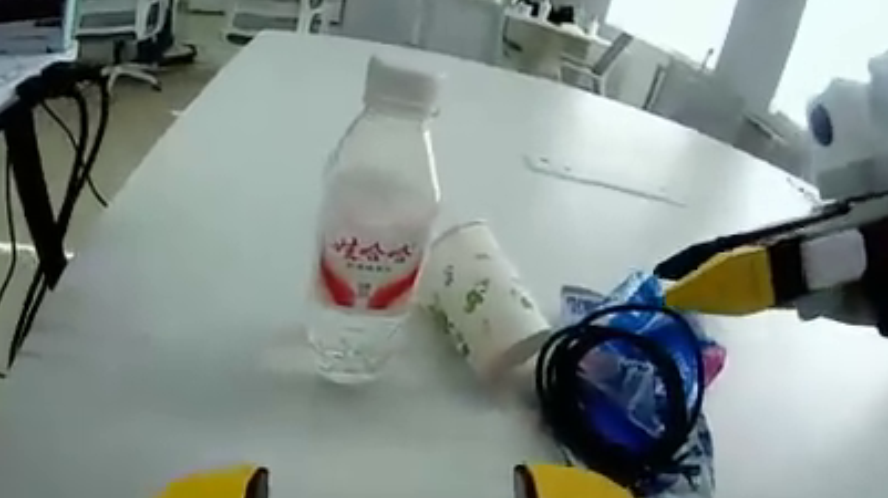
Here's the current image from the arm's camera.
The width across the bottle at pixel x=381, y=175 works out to 4.9 cm.
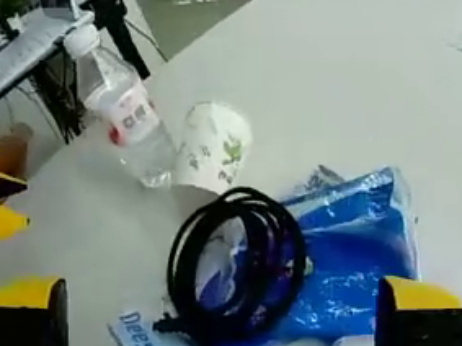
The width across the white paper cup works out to 5.8 cm.
